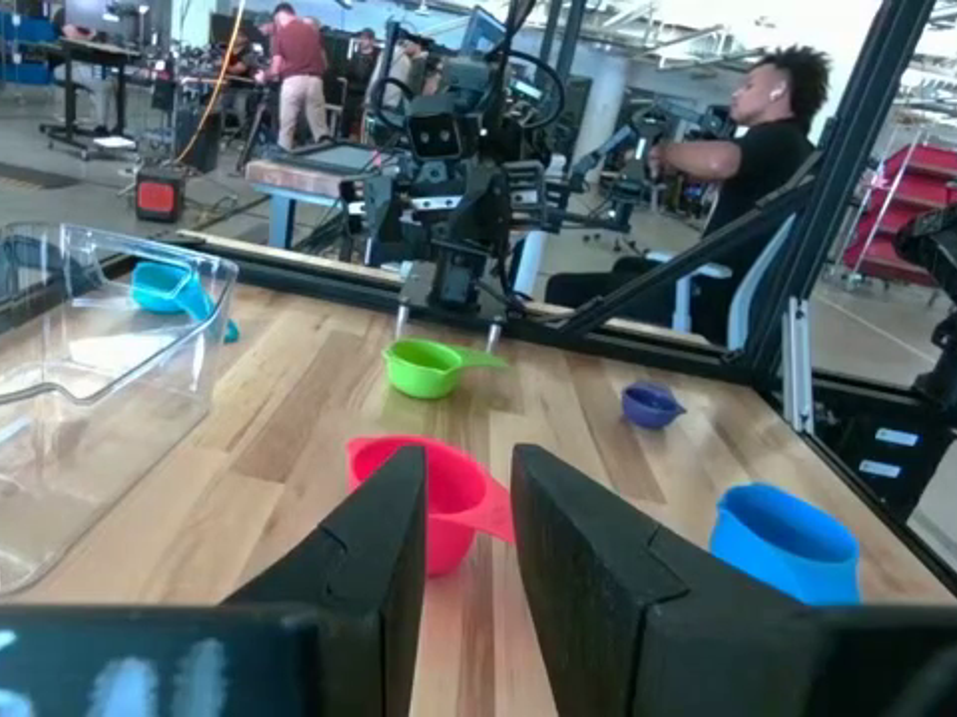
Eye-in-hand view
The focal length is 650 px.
Up or down from the gripper's aim in the wrist cam: how far to the red cup?
Answer:
Looks like 13.4 centimetres down.
how far ahead along the gripper direction is the red cup
Answer:
It's 23.2 centimetres.
